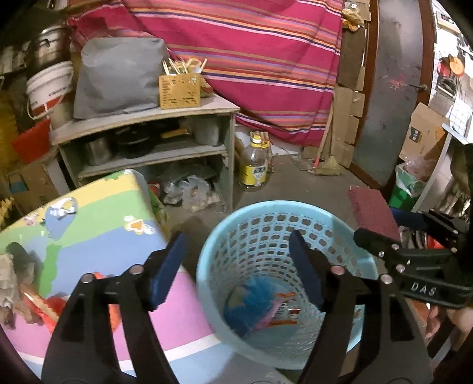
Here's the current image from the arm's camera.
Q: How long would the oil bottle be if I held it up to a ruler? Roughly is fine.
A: Roughly 34 cm.
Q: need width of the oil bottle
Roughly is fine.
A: Approximately 16 cm.
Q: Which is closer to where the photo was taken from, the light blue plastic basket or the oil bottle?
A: It looks like the light blue plastic basket is nearer.
